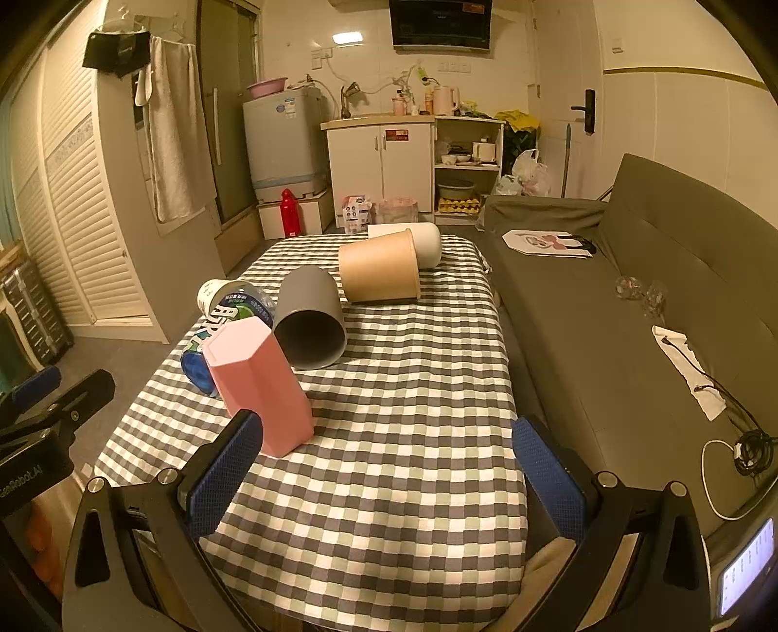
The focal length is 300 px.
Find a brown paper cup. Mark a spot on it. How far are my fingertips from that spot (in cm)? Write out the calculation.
Where the fingertips would meet: at (391, 409), depth ≈ 12.9 cm
Brown paper cup: at (379, 268), depth ≈ 32.8 cm
Forward = object depth − fingertip depth = 32.8 − 12.9 = 19.9 cm
Right of the fingertips ≈ -1.1 cm
Down from the fingertips ≈ -10.1 cm
Total distance = √(forward² + right² + down²) = √(19.9² + (-1.1)² + (-10.1)²) = 22.3 cm
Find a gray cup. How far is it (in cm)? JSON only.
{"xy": [309, 327], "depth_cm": 32.1}
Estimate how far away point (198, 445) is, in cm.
21.2
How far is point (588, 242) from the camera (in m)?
1.002
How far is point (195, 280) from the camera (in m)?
1.321
